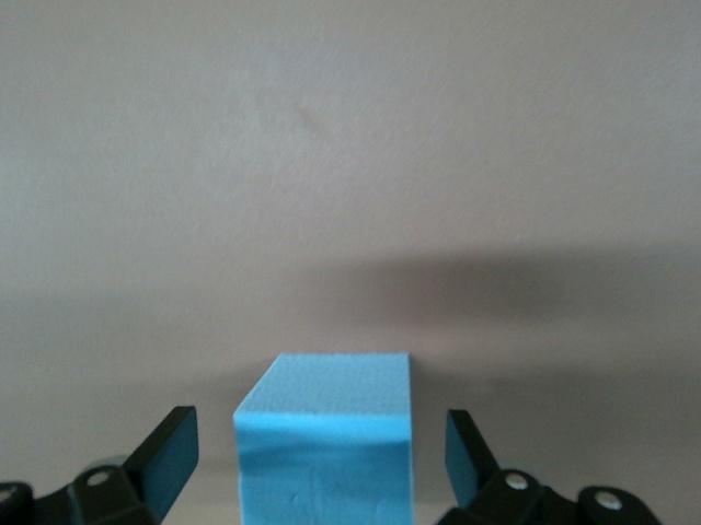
Q: Is there a sky-blue block in this image? (Y/N)
A: Y.
Q: camera to pixel x=213, y=499 distance pls
Answer in a sentence.
A: Its depth is about 0.210 m.
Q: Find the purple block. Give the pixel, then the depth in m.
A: No purple block in view, so I can't say.
